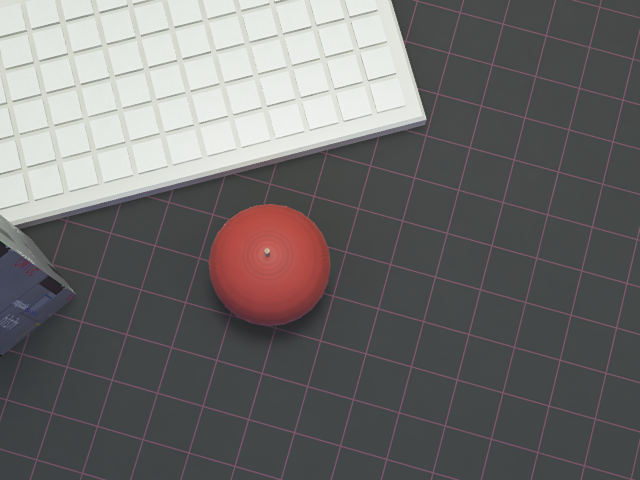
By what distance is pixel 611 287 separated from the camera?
608 mm

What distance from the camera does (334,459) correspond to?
0.589m

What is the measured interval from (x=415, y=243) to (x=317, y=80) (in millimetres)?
104

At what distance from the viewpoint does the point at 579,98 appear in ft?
2.064

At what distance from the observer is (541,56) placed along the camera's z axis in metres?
0.634

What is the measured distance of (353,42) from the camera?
620 millimetres

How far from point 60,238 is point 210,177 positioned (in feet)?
0.289

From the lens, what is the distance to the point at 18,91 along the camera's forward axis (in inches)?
24.00

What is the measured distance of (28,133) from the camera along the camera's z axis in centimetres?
60.8

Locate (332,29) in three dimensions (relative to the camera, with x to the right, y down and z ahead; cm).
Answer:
(0.7, -11.6, 61.8)

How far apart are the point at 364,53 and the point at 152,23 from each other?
118 millimetres

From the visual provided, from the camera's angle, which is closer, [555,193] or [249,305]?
[249,305]

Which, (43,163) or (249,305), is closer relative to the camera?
(249,305)

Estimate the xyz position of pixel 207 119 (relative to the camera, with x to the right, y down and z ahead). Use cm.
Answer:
(-6.1, -6.5, 60.7)

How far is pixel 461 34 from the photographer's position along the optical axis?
63.6cm

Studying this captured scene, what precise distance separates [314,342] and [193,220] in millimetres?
94

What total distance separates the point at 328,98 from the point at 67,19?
5.93 inches

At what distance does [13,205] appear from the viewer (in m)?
0.598

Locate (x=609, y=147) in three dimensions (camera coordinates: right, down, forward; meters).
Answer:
(0.161, -0.051, 0.624)

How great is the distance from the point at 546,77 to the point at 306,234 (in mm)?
175

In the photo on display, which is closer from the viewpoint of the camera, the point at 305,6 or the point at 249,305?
the point at 249,305
